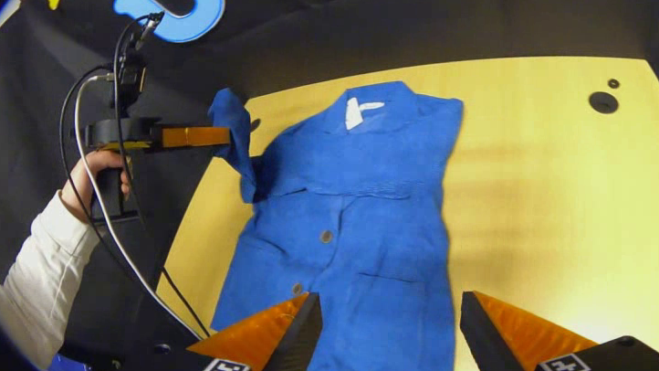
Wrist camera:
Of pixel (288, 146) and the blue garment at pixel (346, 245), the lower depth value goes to the blue garment at pixel (346, 245).
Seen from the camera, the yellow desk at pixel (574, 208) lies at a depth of 11 inches.
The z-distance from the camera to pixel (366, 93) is 24 inches.
